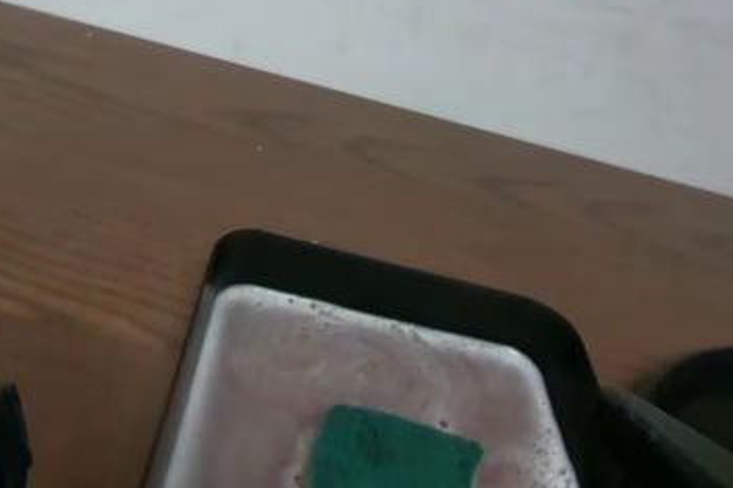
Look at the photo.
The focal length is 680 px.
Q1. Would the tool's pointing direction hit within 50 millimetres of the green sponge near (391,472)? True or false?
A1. false

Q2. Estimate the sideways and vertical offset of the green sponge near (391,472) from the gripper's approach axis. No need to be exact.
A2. 0.03 metres to the right, then 0.13 metres down

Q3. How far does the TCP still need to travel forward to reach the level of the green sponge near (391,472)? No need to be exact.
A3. 0.10 metres

